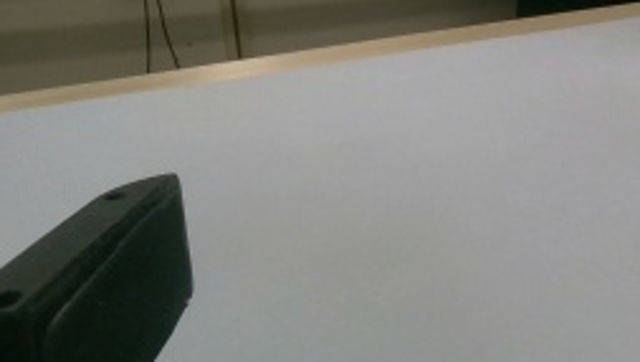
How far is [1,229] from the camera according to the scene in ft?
0.910

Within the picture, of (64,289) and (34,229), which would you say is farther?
(34,229)

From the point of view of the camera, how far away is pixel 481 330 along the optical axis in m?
0.201

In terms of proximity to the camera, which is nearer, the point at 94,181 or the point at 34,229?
the point at 34,229

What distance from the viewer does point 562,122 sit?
338 mm

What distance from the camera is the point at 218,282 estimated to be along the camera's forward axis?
9.29 inches

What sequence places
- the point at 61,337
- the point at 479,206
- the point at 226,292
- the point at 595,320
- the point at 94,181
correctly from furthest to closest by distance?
the point at 94,181 → the point at 479,206 → the point at 226,292 → the point at 595,320 → the point at 61,337

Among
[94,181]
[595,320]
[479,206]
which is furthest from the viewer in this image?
[94,181]

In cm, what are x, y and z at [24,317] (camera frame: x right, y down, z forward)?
(-3.0, 1.4, 6.2)

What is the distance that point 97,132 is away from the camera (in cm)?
35.7

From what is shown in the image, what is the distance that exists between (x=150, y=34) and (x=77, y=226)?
145.4cm

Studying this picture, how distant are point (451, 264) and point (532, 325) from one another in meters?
0.044

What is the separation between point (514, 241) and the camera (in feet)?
0.794

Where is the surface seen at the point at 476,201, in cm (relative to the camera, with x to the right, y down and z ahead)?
(8.0, 1.0, 27.1)

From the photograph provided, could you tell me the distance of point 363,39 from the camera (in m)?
1.693

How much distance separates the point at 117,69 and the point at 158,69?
0.313 ft

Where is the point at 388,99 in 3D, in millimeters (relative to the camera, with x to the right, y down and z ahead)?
(48, -57, 380)

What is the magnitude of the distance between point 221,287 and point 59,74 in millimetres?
1331

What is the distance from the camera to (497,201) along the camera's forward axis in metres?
0.269

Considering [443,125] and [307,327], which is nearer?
[307,327]

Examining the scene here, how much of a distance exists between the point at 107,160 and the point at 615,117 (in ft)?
1.039

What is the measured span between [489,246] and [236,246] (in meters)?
0.113

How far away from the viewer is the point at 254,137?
1.120ft
